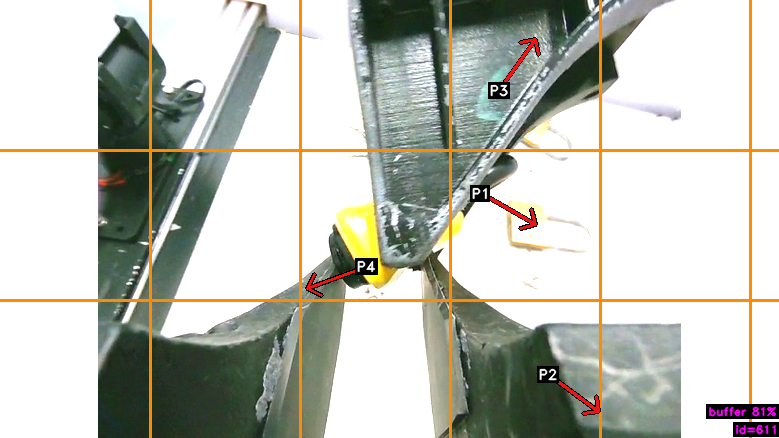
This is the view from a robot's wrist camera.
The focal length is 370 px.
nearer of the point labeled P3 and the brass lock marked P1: The point labeled P3.
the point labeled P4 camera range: 10cm.
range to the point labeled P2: 3cm.
